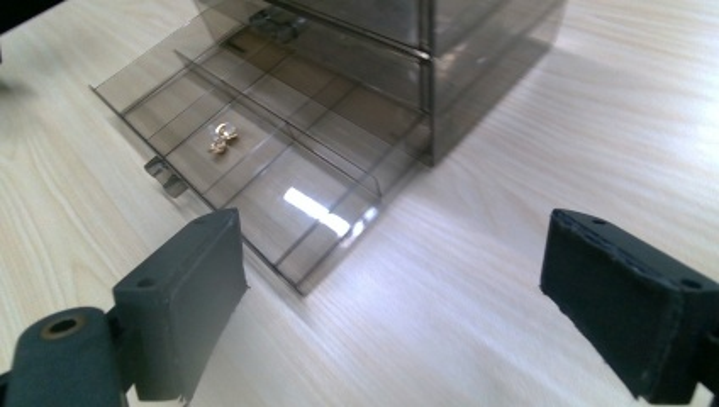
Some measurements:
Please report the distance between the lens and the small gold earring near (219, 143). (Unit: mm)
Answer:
About 245mm.
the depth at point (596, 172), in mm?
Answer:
Estimated at 189mm.
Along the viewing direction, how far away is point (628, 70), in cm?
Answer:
The camera is 22.1cm from point (628, 70).
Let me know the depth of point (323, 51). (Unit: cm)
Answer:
20.7cm from the camera.
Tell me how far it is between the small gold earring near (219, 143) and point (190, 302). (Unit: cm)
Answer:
Close to 19.4cm.
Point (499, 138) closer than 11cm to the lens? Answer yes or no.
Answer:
No.
